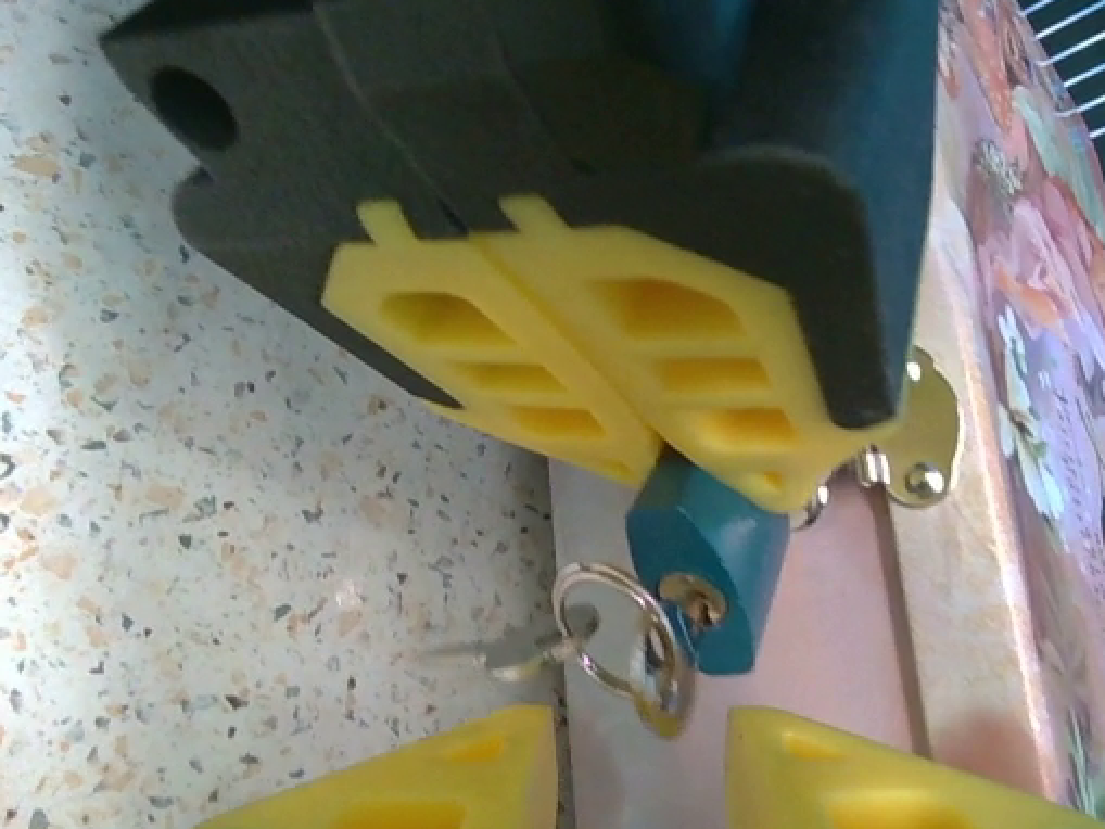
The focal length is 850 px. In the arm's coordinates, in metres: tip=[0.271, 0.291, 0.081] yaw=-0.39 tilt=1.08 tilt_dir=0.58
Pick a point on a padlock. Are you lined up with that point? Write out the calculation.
Padlock: at (706, 556)
Where the gripper would land if it went straight down: (329, 749)
Offset right in the image ≈ -0.001 m
Offset up in the image ≈ 0.019 m
Image right, in the arm's axes = (cos(yaw), sin(yaw)) = (cos(-0.39), sin(-0.39)) = (0.925, -0.380)
Image up, in the arm's axes = (-sin(yaw), cos(yaw)) = (0.380, 0.925)
Move = offset right × image right + offset up × image up = -0.001 × (0.925, -0.380) + 0.019 × (0.380, 0.925) = (0.006, 0.018) m
Goal = tip + move = (0.271, 0.291) + (0.006, 0.018) = (0.277, 0.309) m
Length of the move = √(0.006² + 0.018²) = 0.019 m
Lined up (within 0.02 m)? 0.019 < 0.02, so yes
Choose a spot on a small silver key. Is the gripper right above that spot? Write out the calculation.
Small silver key: at (502, 656)
Where the gripper would land if it went straight down: (329, 749)
Offset right in the image ≈ 0.031 m
Offset up in the image ≈ 0.017 m
Image right, in the arm's axes = (cos(yaw), sin(yaw)) = (cos(-0.39), sin(-0.39)) = (0.925, -0.380)
Image up, in the arm's axes = (-sin(yaw), cos(yaw)) = (0.380, 0.925)
Move = offset right × image right + offset up × image up = 0.031 × (0.925, -0.380) + 0.017 × (0.380, 0.925) = (0.035, 0.004) m
Goal = tip + move = (0.271, 0.291) + (0.035, 0.004) = (0.306, 0.295) m
Length of the move = √(0.035² + 0.004²) = 0.035 m
Lined up (within 0.02 m)? 0.035 ≥ 0.02, so no
